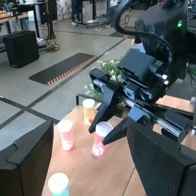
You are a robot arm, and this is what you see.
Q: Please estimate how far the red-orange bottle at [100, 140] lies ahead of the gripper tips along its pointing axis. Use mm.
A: Around 139 mm forward.
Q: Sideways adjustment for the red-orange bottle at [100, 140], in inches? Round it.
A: 1 in to the right, more or less.
